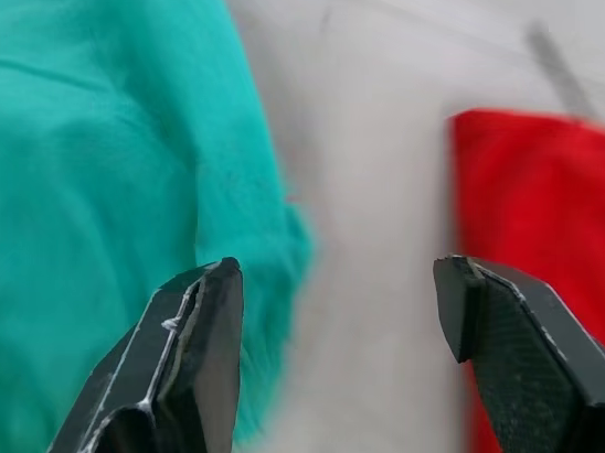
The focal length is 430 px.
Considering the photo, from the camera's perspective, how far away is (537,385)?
66 mm

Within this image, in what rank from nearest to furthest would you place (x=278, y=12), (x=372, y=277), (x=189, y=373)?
(x=189, y=373), (x=372, y=277), (x=278, y=12)

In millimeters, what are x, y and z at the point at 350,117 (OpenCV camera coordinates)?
(20, -46, 181)

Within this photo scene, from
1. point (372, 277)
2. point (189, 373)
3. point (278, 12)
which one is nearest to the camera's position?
point (189, 373)

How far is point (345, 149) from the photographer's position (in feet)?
0.57

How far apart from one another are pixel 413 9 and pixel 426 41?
0.02 meters

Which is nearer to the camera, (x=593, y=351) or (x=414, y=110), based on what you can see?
(x=593, y=351)

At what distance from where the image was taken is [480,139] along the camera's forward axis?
0.589 ft

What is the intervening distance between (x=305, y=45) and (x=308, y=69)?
0.54 inches

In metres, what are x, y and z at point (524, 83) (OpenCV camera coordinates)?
(0.102, -0.066, 0.197)

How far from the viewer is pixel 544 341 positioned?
0.211ft

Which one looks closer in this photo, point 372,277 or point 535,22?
point 372,277

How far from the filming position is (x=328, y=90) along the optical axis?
0.18m

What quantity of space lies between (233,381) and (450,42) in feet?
0.62

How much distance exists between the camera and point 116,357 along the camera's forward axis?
0.06 metres

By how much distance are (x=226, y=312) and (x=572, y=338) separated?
55 millimetres

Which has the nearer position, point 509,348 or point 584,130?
point 509,348

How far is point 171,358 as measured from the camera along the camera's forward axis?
6.3 cm

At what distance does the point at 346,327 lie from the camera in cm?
15.1

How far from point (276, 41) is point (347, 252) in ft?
0.32

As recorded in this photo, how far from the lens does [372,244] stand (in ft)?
0.53

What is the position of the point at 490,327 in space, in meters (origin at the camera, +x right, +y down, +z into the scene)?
(0.035, 0.019, 0.080)
